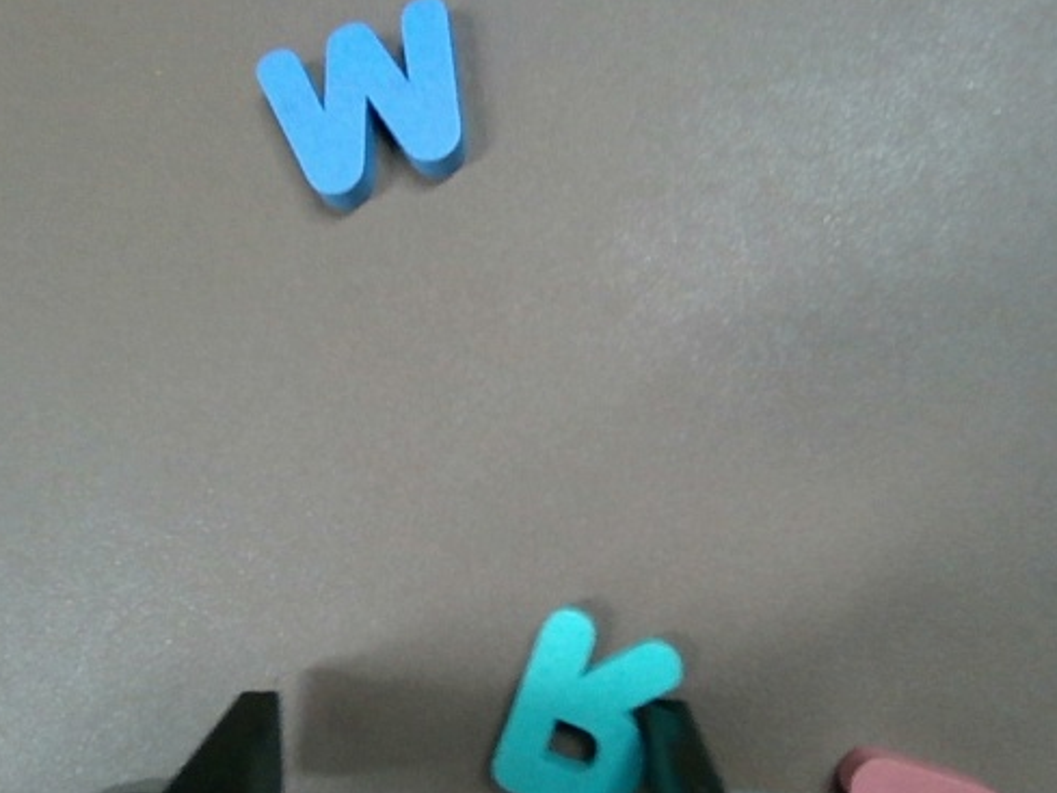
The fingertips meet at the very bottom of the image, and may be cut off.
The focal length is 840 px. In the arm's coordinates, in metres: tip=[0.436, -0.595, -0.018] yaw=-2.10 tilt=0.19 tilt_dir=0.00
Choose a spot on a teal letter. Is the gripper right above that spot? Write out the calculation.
Teal letter: pixel (578, 716)
Spot straight below the gripper: (462, 756)
Gap right in the picture ≈ 0.024 m
Gap up in the picture ≈ 0.013 m
Picture right, in the arm's axes = (cos(yaw), sin(yaw)) = (cos(-2.10), sin(-2.10)) = (-0.505, -0.863)
Picture up, in the arm's axes = (-sin(yaw), cos(yaw)) = (0.863, -0.505)
Move = gap right × picture right + gap up × picture up = 0.024 × (-0.505, -0.863) + 0.013 × (0.863, -0.505) = (-0.001, -0.027) m
New position = tip + move = (0.436, -0.595) + (-0.001, -0.027) = (0.435, -0.622) m
Distance to move = √((-0.001)² + (-0.027)²) = 0.027 m
Lined up (within 0.02 m)? 0.027 ≥ 0.02, so no
